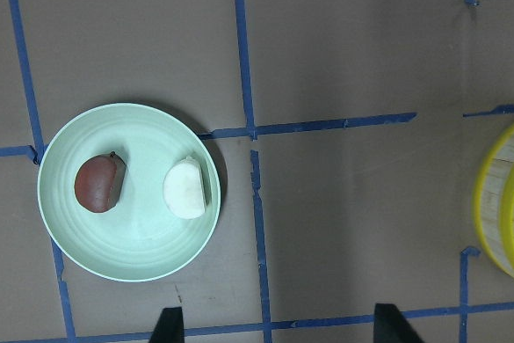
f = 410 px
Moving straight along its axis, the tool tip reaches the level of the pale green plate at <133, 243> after 31 centimeters.
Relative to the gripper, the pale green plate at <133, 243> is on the left.
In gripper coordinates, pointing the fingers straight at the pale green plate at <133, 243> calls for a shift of 15 centimeters to the left and 5 centimeters down.
